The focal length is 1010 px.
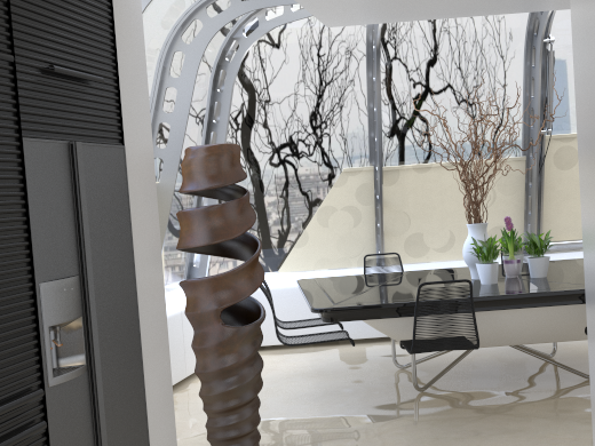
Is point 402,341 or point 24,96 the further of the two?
point 402,341

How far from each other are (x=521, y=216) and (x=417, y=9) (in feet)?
10.3

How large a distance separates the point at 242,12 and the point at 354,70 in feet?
6.53

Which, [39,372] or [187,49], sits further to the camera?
[187,49]

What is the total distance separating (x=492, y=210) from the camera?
34.2ft

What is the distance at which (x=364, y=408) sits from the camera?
23.1 feet

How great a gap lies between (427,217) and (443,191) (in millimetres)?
313

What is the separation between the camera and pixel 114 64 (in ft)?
15.5

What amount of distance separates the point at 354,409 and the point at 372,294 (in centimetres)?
86

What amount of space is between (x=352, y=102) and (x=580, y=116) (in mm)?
5584

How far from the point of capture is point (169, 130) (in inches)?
332

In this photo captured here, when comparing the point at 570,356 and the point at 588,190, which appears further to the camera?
the point at 570,356

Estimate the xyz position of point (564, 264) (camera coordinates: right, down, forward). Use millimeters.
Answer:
(2258, 357, 8688)

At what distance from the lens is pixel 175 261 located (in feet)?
32.7

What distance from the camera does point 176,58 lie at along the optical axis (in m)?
8.70

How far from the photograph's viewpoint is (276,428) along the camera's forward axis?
660 centimetres

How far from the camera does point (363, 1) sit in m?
7.62

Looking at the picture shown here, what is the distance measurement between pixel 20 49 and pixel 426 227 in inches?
278

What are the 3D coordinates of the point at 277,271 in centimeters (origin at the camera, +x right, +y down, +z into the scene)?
(-21, 51, 1056)

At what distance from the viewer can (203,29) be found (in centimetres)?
832

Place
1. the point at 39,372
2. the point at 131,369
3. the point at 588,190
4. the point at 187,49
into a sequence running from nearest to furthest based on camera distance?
the point at 39,372
the point at 588,190
the point at 131,369
the point at 187,49

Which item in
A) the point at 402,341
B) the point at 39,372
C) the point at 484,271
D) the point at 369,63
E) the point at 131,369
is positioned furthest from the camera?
the point at 369,63

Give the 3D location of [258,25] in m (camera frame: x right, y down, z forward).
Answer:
(-0.37, -1.84, 9.56)
